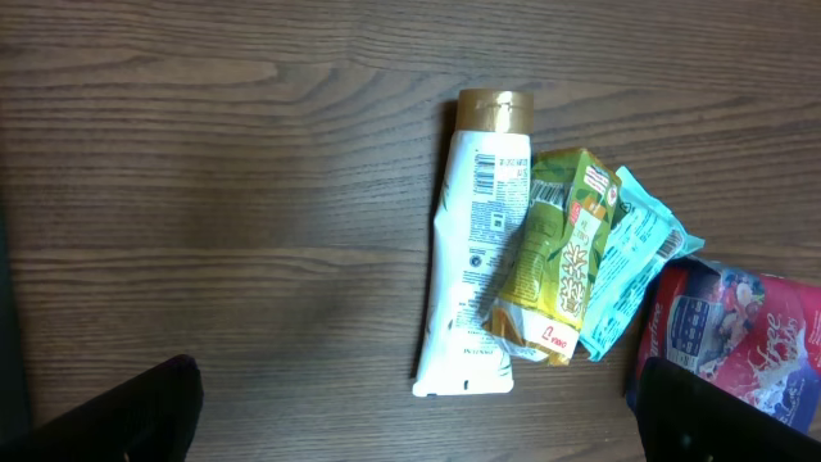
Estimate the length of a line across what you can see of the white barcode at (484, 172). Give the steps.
Physical size ≈ 2.5 cm
Edge pixels: (484, 154), (484, 194)
Size in pixels = 194 − 154 = 40 px
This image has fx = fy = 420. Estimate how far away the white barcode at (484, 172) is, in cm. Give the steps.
Distance = focal length × physical size / size in pixels = 420 × 2.5 / 40 = 26.2 cm
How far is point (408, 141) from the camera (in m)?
0.292
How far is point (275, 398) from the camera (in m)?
0.291
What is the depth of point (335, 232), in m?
0.288
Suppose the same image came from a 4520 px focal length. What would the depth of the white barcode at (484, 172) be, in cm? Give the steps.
Distance = focal length × physical size / size in pixels = 4520 × 2.5 / 40 = 282.5 cm
